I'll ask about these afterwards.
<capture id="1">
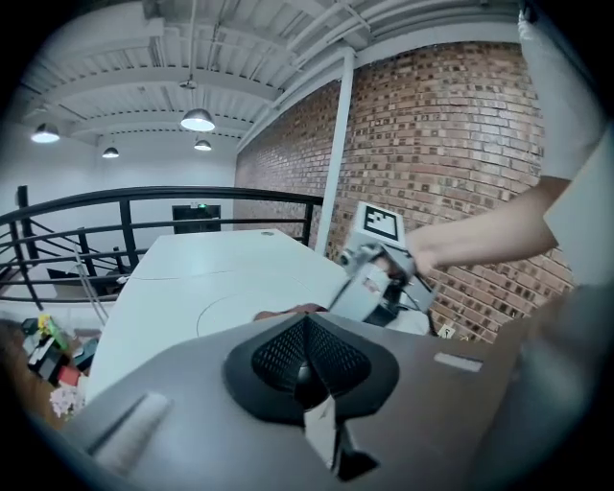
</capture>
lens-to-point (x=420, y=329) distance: 0.7 feet
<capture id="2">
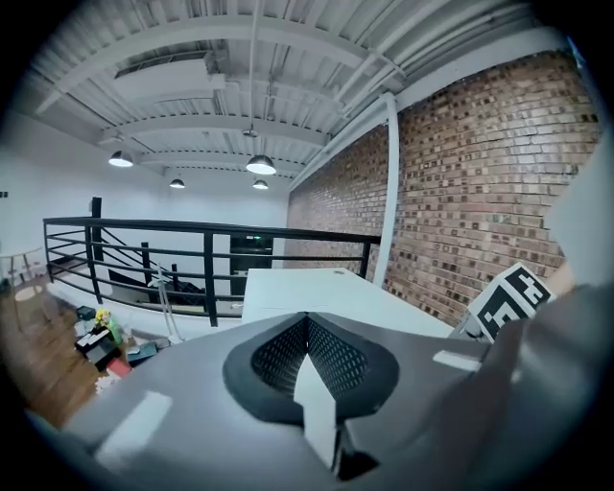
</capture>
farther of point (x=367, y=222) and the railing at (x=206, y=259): Point (x=367, y=222)
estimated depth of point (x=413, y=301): 3.3 feet
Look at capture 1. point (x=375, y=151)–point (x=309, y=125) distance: 3.5 feet
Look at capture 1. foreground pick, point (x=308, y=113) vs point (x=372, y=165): Point (x=372, y=165)
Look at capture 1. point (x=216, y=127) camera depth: 9.8 feet
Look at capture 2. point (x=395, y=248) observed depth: 4.1 feet
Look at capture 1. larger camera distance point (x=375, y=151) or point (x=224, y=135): Point (x=224, y=135)
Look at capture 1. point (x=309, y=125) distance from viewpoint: 4.9 feet
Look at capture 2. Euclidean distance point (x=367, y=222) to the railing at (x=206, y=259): 5.5 feet
